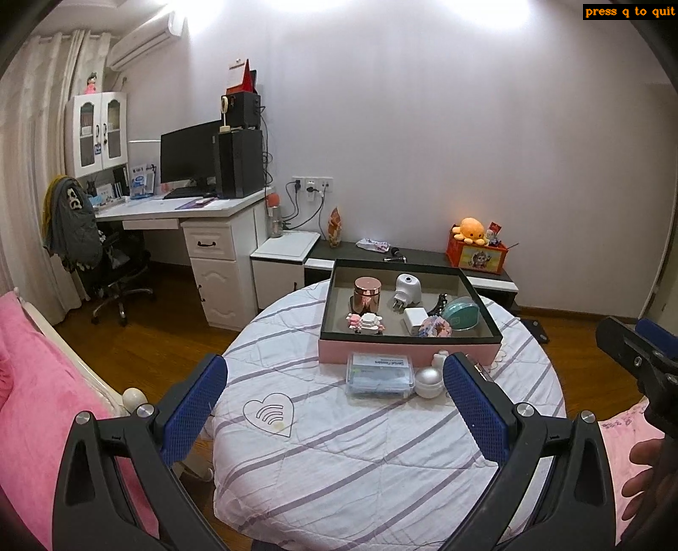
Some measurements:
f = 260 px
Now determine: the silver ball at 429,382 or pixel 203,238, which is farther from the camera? That would be pixel 203,238.
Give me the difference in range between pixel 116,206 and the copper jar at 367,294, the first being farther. Pixel 116,206 is farther by 3.4 ft.
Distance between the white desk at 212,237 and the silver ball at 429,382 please Somewhere around 3.8 ft.
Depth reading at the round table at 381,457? Somewhere near 0.8 ft.
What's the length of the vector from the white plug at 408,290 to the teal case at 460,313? It's about 0.4 ft.
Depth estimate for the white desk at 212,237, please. 3.8 ft from the camera.
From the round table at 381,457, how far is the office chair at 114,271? approx 6.2 ft
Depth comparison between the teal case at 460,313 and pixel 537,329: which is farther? Pixel 537,329 is the more distant one.
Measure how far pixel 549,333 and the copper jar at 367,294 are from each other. About 6.1 ft, straight-line.
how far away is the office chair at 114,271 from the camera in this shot Roughly 4.3 ft.
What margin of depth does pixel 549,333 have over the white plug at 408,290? Something like 3.0 ft.
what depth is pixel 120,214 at Pixel 120,214 sits about 4.1 ft away.
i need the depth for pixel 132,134 Estimated at 4.9 ft.
